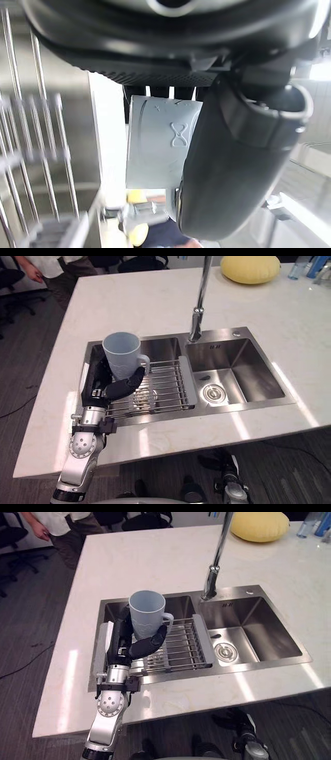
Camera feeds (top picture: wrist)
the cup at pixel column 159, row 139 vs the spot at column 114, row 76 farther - the cup at pixel column 159, row 139
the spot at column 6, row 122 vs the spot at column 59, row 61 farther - the spot at column 59, row 61
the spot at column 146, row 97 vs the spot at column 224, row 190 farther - the spot at column 146, row 97
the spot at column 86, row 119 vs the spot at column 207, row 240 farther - the spot at column 86, row 119
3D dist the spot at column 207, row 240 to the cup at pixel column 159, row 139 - 0.061 metres
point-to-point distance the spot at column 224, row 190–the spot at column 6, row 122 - 0.260 metres
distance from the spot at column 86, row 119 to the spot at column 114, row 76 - 0.320 metres
